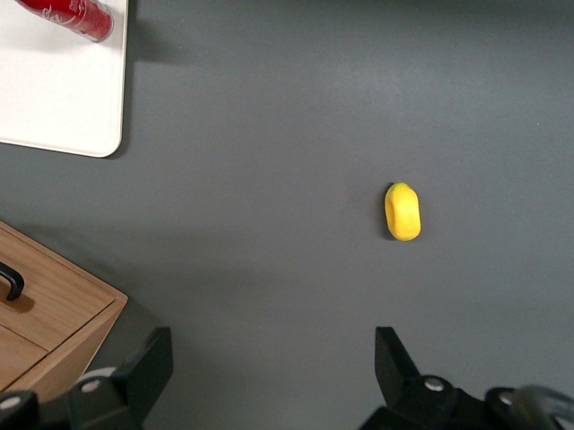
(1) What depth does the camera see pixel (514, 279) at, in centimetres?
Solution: Approximately 55.6 centimetres.
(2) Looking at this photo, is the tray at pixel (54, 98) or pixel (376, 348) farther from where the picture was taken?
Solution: The tray at pixel (54, 98).
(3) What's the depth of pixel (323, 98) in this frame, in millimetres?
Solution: Approximately 494 millimetres.
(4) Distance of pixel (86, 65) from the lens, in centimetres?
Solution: Approximately 47.9 centimetres.
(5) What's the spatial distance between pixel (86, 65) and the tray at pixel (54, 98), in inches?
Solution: Approximately 2.7 inches.
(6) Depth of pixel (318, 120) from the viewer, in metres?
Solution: Approximately 0.500 metres.
